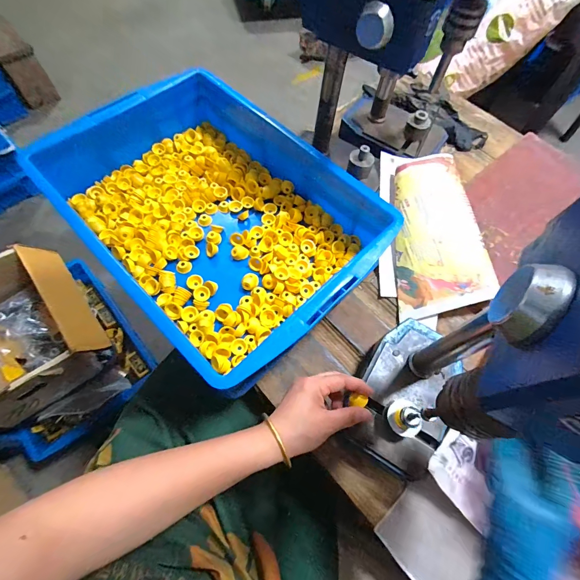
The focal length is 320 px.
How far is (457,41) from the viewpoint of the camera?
0.493m

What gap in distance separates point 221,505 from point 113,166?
0.581 m

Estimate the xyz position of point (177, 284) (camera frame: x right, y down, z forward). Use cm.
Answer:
(-18.2, -0.9, 52.3)

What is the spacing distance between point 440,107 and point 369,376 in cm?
62.1

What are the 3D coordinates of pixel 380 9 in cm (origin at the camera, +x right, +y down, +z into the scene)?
(10.2, -31.6, 36.5)

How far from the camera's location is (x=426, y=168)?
1.866 feet

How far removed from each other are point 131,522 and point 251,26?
226.0 centimetres

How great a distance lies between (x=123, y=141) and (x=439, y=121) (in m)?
0.640

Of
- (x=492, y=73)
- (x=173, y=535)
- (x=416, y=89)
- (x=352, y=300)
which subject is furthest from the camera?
(x=492, y=73)

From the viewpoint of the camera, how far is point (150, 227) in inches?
21.79

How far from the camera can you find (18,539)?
232 millimetres

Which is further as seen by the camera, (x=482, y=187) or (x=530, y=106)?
(x=530, y=106)

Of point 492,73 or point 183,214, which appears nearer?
point 183,214

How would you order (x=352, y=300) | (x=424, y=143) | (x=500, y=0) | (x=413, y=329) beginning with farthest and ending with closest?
(x=500, y=0)
(x=424, y=143)
(x=352, y=300)
(x=413, y=329)

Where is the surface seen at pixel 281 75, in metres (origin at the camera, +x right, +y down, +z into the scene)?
(-0.053, -1.322, 1.997)

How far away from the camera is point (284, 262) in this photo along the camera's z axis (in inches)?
21.10

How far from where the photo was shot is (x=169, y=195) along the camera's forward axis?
1.906 feet

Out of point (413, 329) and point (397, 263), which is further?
point (397, 263)

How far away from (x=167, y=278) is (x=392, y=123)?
52.1 cm

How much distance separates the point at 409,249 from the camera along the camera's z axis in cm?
54.3

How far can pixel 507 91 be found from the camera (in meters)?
1.397

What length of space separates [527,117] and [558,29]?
11.65 inches

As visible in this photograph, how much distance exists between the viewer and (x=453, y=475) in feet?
1.299
